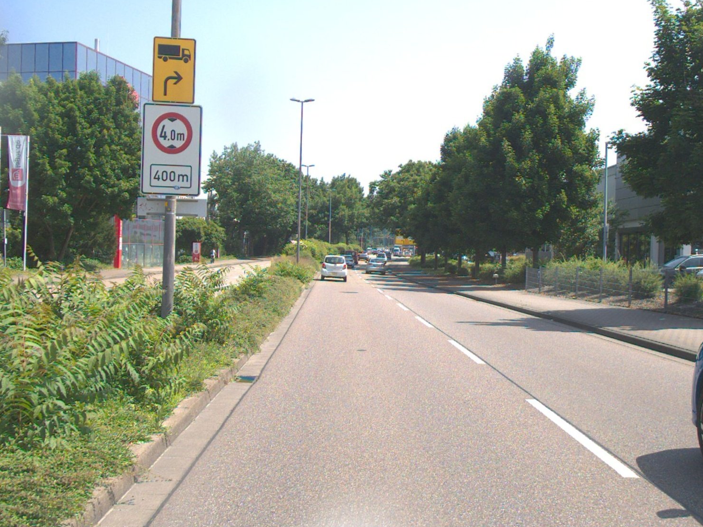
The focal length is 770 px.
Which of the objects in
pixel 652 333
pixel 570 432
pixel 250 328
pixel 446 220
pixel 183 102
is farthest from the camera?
pixel 446 220

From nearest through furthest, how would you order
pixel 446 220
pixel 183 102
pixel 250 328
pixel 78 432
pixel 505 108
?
pixel 78 432 < pixel 183 102 < pixel 250 328 < pixel 505 108 < pixel 446 220

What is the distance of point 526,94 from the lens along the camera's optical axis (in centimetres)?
3845

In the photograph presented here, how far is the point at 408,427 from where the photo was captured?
6.98m

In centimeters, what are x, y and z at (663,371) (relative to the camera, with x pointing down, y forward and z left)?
(145, 1071, -440)

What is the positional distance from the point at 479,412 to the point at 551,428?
90 cm

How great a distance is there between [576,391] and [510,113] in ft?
102

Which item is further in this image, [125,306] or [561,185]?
[561,185]

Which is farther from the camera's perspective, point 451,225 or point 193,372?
point 451,225

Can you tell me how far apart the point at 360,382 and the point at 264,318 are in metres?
5.89

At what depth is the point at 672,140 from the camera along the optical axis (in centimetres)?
1912

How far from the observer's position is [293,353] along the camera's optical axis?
39.8ft

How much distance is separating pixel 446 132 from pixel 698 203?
124 feet

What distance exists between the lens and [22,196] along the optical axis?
43954mm

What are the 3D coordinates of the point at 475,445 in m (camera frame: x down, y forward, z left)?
(1.44, 6.34, -1.02)

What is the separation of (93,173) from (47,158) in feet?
8.61

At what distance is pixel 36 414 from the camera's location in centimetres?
414

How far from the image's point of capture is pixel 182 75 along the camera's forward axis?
36.3 ft

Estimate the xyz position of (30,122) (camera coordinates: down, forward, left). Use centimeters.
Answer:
(-790, 4568, 1877)

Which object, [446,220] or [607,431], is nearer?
[607,431]

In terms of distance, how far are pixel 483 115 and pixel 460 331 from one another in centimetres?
3281

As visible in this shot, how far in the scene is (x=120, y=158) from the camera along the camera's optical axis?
48286mm

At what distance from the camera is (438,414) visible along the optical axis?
25.3ft
